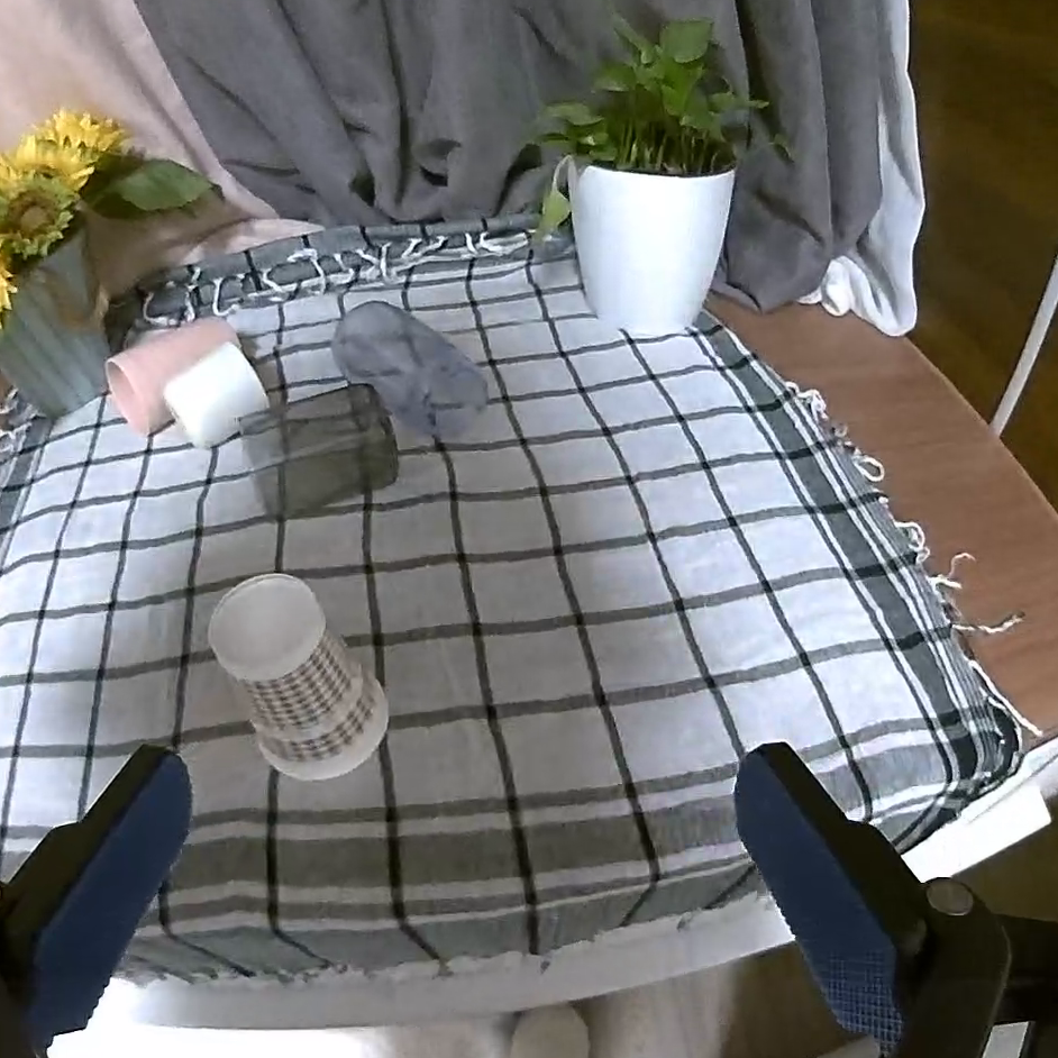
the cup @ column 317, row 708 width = 54 millimetres
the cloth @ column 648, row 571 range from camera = 404 millimetres
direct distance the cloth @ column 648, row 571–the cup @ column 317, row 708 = 212 millimetres
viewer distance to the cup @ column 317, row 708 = 301 millimetres
